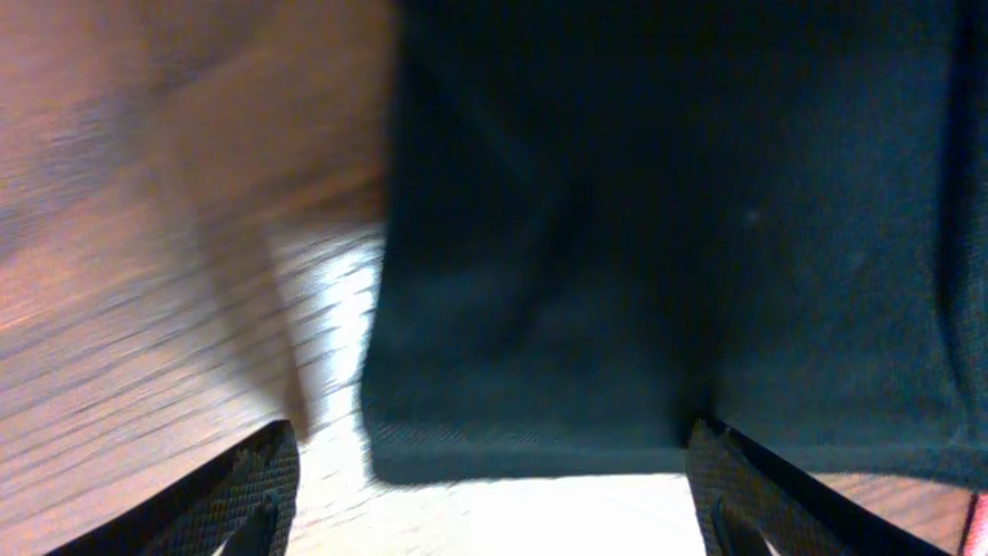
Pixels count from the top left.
Q1. If the end effector should aim straight at the fabric @ [687, 216], what in-plane move is needed?
A1. Right 3.2 centimeters, then up 4.6 centimeters

